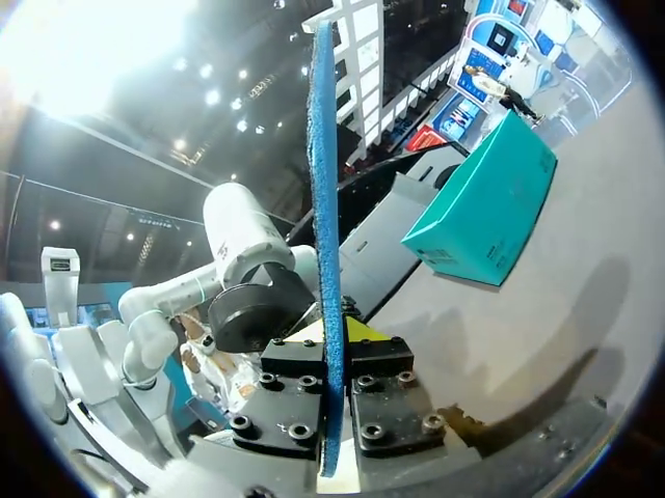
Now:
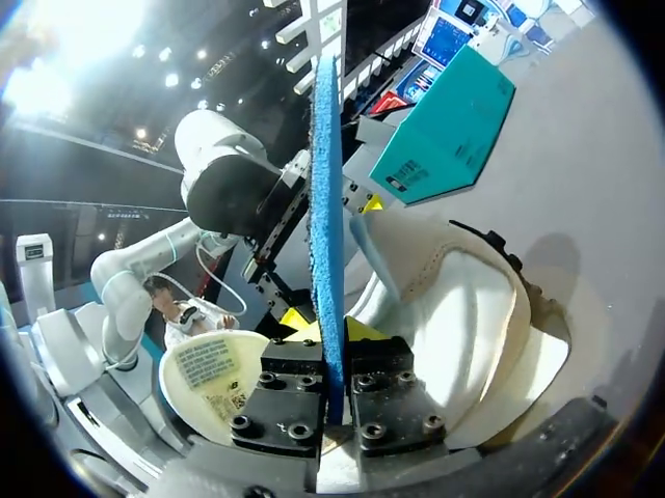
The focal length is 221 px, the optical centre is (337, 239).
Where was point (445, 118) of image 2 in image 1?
[482, 215]
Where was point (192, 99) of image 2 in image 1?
[232, 118]
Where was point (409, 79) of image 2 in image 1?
[445, 112]
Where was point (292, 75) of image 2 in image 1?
hidden
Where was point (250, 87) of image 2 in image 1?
[290, 112]
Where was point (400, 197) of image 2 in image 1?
[430, 265]
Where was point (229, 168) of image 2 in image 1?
[258, 316]
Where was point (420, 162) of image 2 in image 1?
[450, 253]
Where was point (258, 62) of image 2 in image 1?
[297, 87]
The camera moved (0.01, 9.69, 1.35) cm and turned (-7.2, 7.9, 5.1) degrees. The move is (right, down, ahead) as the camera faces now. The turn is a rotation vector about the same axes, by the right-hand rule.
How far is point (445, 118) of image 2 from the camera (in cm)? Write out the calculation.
Same point in image 1: (482, 215)
Lens distortion: too large to triangulate
Depth ~ 26.7 cm
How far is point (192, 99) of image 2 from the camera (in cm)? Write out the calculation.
Same point in image 1: (232, 118)
Lens distortion: too large to triangulate
Depth ~ 307.2 cm
